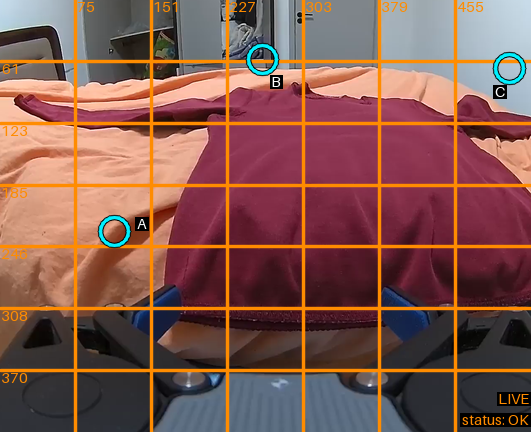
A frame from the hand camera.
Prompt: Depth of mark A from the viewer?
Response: I'd say 28cm.

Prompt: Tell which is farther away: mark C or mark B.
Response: The more distant is mark B.

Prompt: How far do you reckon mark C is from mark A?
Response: The distance is about 226cm.

